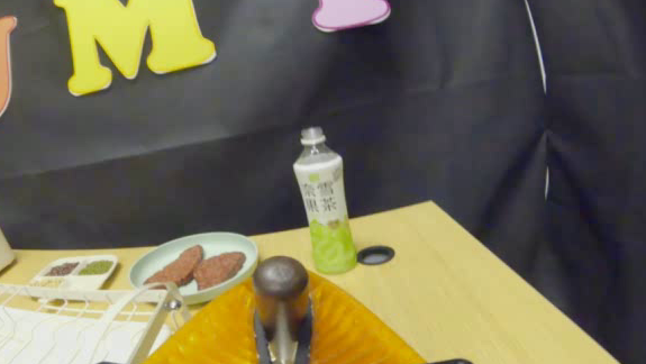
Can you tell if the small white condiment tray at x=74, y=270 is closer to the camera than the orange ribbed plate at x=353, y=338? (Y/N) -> N
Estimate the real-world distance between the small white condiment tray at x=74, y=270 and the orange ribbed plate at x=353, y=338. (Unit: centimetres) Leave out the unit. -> 60.7
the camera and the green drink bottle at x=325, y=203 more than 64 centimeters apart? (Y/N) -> N
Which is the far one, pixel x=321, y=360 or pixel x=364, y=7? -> pixel x=364, y=7
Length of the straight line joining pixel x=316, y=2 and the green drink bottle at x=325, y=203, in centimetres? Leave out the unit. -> 47.3
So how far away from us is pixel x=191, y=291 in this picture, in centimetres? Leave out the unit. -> 44.9
